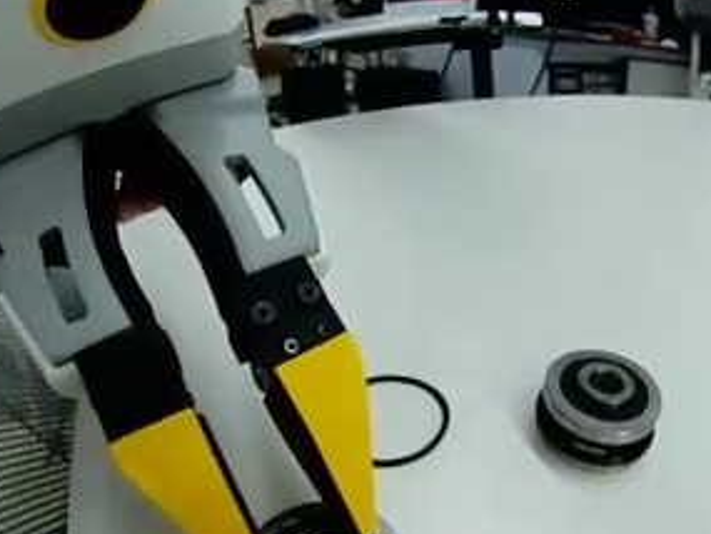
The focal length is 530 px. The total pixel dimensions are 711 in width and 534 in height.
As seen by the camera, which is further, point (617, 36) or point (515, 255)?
point (617, 36)

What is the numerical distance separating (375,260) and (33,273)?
0.640ft

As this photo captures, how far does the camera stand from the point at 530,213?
0.33m

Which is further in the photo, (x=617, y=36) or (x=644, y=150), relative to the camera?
(x=617, y=36)

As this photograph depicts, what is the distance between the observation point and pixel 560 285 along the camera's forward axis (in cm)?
24.9

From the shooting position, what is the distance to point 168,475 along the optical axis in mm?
101

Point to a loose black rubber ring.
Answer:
[402,420]

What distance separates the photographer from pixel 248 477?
0.520 feet

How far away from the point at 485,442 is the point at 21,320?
5.63 inches

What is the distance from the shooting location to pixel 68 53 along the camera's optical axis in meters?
0.09

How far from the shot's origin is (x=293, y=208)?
133 millimetres

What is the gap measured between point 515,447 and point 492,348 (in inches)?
2.13

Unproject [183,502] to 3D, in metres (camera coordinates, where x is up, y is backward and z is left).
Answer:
(-0.050, -0.101, 0.037)

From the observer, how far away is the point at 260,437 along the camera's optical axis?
0.17 meters

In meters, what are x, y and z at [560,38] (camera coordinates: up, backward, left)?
(0.904, -1.788, -0.774)

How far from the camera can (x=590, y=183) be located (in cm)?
38.0

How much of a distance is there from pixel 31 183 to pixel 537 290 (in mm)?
216

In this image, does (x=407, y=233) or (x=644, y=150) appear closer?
(x=407, y=233)
